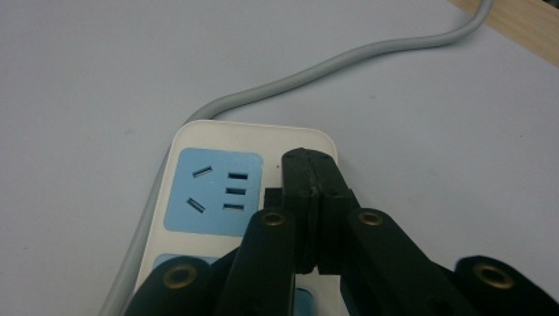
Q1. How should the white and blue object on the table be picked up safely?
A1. By its sides, avoiding the slots.

Q2. what is distance of the strip near <251, 138> to the camera
[cm]
A2. 11.8 cm

Q3. Please report the distance between the lens and the blue socket panel near <215, 191>. [cm]
A3. 10.9 cm

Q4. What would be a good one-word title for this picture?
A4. Reach

Q5. Quick one: depth of the surface at <270, 244>? [cm]
A5. 6.2 cm

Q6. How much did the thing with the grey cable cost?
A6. The photo can't tell me its price.

